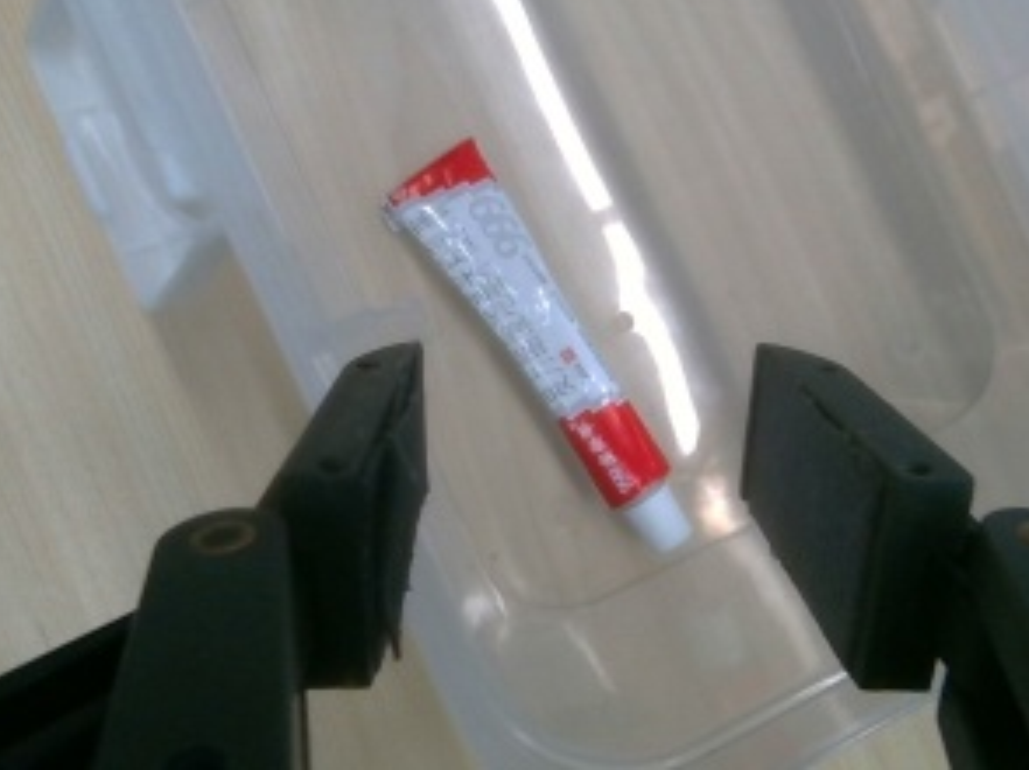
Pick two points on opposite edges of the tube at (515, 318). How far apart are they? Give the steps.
True span ≈ 13.3 cm
Endpoints: (424, 169), (658, 551)
Span in the image = √((658 − 424)² + (551 − 169)²) = 448 px
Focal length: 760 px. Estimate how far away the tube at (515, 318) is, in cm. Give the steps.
Depth = focal length × true span / span in the image = 760 × 13.3 / 448 = 22.6 cm
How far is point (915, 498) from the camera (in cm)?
7.1
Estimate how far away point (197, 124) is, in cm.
12.8
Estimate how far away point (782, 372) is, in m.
0.093
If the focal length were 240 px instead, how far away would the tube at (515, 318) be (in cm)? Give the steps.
Depth = focal length × true span / span in the image = 240 × 13.3 / 448 = 7.1 cm
